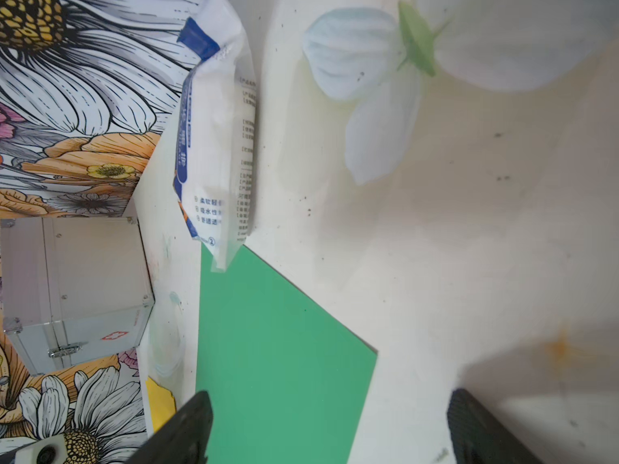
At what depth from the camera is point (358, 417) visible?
0.135 meters

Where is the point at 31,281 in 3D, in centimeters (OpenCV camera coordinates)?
(-37.5, 6.4, 39.8)

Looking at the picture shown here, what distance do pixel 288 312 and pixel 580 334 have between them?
14.2 centimetres

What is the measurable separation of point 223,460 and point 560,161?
1.194 ft

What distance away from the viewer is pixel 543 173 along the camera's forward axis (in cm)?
7.5

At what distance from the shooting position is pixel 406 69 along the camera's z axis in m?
0.107

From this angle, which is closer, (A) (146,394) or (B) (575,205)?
(B) (575,205)

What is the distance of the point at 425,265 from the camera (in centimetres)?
10.4

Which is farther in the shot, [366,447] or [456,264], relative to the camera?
[366,447]

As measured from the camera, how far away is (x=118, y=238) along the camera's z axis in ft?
1.580

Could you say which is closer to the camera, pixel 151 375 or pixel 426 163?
pixel 426 163

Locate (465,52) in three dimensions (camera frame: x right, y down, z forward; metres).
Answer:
(0.053, -0.056, 0.091)

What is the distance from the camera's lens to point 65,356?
50.0 cm

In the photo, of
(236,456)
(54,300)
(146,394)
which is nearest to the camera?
(236,456)

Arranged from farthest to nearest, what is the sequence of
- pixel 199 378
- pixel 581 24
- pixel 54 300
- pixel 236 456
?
pixel 54 300 > pixel 199 378 > pixel 236 456 > pixel 581 24

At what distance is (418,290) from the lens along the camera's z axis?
0.107 meters

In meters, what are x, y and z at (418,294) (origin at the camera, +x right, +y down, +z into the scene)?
(0.045, 0.024, 0.107)

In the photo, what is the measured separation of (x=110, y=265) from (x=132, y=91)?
280mm

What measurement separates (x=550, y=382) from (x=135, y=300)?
1.698 ft

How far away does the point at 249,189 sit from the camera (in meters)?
0.192

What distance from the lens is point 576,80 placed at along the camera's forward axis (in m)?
0.070

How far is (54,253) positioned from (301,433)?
0.452 metres

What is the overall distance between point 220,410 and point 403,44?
0.328 metres
